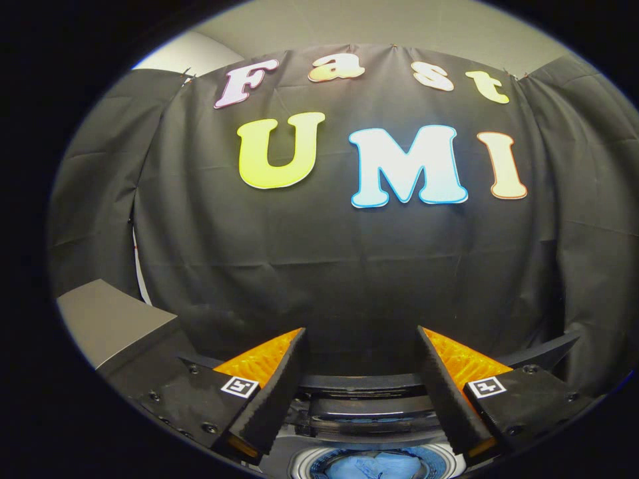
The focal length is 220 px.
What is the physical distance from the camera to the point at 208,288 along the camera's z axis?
0.713 metres

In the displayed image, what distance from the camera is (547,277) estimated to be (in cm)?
44.2

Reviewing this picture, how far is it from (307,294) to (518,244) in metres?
0.739

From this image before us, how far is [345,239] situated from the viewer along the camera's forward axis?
2.117 ft

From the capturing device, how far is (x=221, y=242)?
2.323 ft

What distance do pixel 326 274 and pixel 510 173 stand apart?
2.406 feet

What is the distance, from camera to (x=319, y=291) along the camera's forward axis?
0.676 meters

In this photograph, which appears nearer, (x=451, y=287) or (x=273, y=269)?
(x=451, y=287)

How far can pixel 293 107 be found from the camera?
0.672 m

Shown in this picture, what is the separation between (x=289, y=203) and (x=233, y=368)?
632 millimetres

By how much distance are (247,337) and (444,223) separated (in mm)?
824

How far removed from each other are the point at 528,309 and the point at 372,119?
0.993 meters

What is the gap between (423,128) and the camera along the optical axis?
0.554 meters

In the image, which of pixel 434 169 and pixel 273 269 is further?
pixel 273 269

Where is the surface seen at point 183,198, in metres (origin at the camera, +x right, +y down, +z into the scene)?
(-0.523, -0.176, 0.692)

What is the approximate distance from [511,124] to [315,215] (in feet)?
2.761

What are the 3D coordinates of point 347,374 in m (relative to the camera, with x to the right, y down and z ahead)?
(0.078, 0.594, 0.686)

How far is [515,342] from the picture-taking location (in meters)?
0.513

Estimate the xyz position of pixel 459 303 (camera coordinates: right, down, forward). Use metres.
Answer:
(0.440, 0.236, 0.564)

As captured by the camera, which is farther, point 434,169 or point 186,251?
point 186,251

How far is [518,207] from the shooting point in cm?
48.8
